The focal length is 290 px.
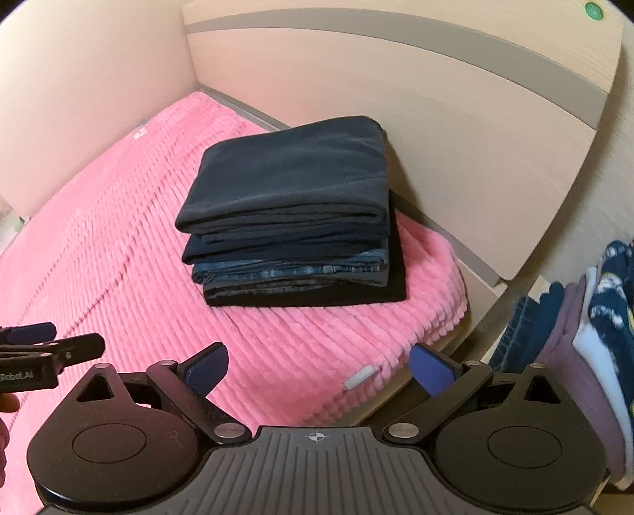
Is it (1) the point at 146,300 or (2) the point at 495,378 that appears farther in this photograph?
(1) the point at 146,300

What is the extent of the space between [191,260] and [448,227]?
1.445 feet

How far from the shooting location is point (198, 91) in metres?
1.08

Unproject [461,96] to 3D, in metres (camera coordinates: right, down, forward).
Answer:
(0.185, -0.232, 0.298)

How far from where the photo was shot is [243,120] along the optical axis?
2.615 feet

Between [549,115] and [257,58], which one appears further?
[257,58]

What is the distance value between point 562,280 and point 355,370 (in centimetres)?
37.4

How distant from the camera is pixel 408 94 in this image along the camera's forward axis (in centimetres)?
37.1

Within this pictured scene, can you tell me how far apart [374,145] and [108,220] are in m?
0.72

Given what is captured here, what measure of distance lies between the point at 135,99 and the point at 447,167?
4.701ft

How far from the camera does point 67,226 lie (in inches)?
29.22

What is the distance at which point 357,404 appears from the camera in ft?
1.43

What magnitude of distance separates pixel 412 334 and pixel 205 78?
1274 mm

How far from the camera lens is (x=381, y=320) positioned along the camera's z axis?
457 millimetres

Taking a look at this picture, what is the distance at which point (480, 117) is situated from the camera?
0.971ft

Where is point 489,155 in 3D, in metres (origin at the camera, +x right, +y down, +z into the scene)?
(0.228, -0.159, 0.322)

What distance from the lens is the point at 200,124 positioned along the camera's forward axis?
2.787ft

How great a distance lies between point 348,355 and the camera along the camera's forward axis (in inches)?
17.44

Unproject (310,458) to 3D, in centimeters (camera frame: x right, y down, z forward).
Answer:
(-0.1, 3.7, 5.1)

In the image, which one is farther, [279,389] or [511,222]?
[279,389]

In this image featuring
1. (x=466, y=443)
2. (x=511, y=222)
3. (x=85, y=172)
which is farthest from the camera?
(x=85, y=172)

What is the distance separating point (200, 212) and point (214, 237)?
0.142 ft

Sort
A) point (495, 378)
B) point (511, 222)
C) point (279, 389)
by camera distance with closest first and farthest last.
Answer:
point (495, 378)
point (511, 222)
point (279, 389)
